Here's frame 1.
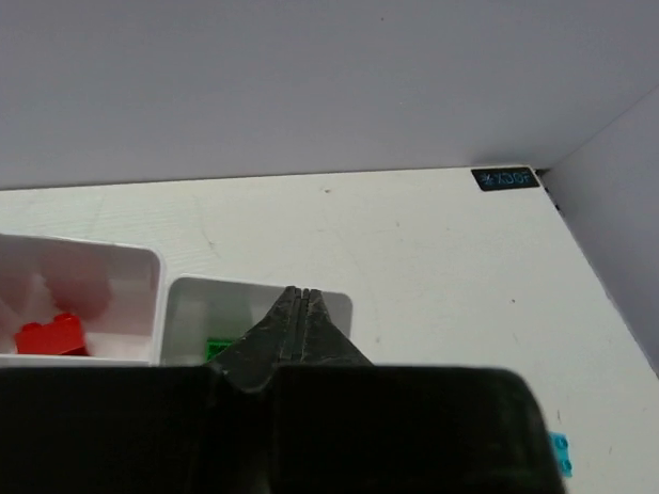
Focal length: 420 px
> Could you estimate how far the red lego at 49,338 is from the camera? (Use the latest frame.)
about 0.217 m
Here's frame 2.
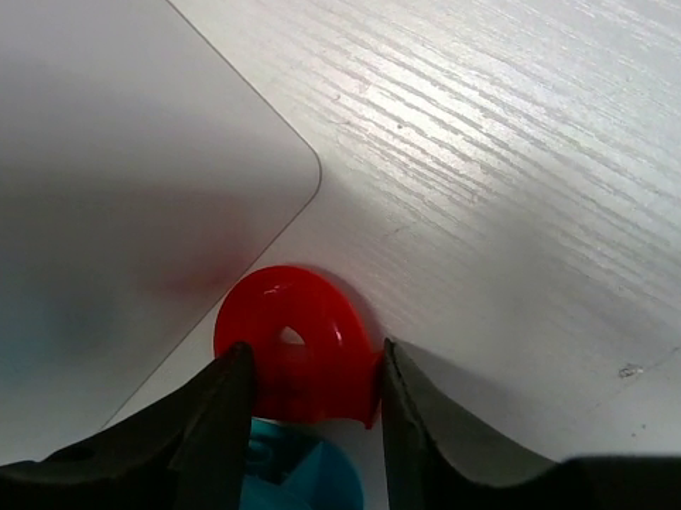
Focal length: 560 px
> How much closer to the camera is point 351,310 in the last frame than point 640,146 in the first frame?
0.377 m
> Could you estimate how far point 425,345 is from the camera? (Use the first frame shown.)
about 0.382 m
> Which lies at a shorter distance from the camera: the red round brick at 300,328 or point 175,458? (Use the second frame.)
point 175,458
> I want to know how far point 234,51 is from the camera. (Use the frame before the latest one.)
about 0.274 m
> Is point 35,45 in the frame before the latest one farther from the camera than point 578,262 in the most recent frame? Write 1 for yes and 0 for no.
1
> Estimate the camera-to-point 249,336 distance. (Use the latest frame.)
about 0.142 m
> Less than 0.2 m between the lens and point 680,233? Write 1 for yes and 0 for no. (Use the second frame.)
1
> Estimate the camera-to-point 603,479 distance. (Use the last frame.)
about 0.034 m
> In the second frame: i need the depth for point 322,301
about 0.137 m
